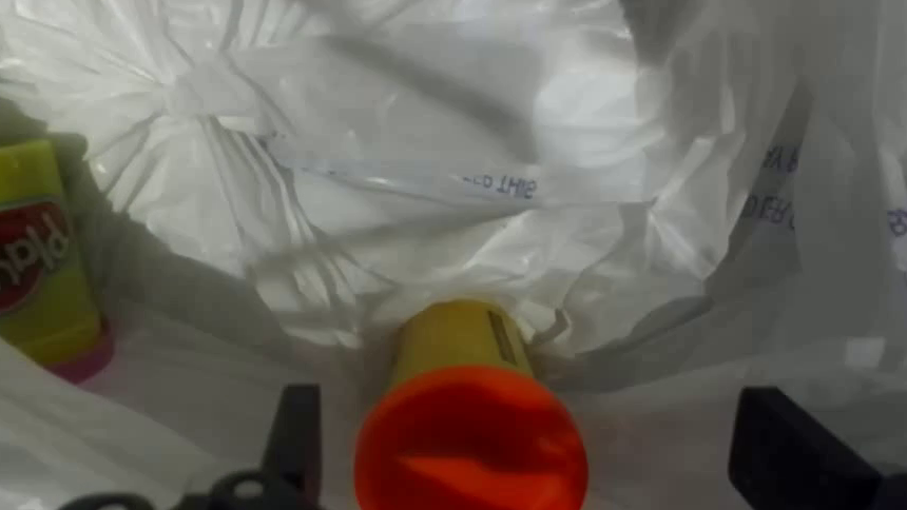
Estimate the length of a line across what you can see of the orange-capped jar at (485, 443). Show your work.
True size ≈ 4.7 cm
Edge pixels: (379, 400), (586, 485)
Size in the image = √((586 - 379)² + (485 - 400)²) = 224 px
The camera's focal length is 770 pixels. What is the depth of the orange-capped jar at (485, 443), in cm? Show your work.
Distance from the camera = focal length · true size / size in the image = 770 · 4.7 / 224 = 16.2 cm
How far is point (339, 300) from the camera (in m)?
0.204
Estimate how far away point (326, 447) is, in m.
0.206
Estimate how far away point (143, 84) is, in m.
0.184
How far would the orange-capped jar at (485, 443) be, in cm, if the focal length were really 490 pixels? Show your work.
Distance from the camera = focal length · true size / size in the image = 490 · 4.7 / 224 = 10.3 cm
